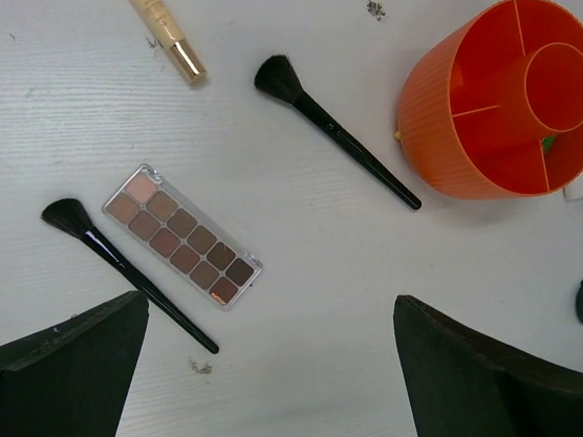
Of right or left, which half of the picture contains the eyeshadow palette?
left

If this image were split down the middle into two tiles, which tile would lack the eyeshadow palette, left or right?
right

